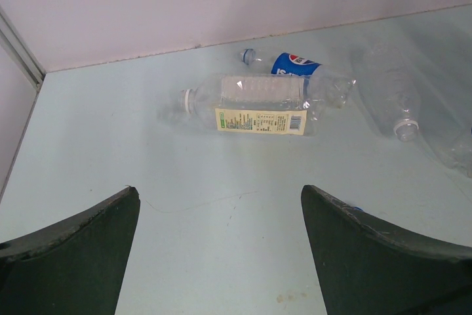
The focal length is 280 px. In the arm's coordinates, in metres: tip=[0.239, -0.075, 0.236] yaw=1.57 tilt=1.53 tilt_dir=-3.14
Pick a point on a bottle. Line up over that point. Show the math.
Bottle: at (273, 62)
Where the gripper would land: (236, 291)
Offset right in the picture ≈ 0.085 m
Offset up in the picture ≈ 0.396 m
Picture right, in the arm's axes = (cos(yaw), sin(yaw)) = (cos(1.57), sin(1.57)) = (0.001, 1.000)
Picture up, in the arm's axes = (-sin(yaw), cos(yaw)) = (-1.000, 0.001)
Move = offset right * picture right + offset up * picture up = 0.085 * (0.001, 1.000) + 0.396 * (-1.000, 0.001) = (-0.396, 0.085) m
Target = tip + move = (0.239, -0.075) + (-0.396, 0.085) = (-0.157, 0.010) m
Length of the move = sqrt((-0.396)^2 + 0.085^2) = 0.405 m
Lined up before the move (within 0.02 m)? 0.405 >= 0.02, so no
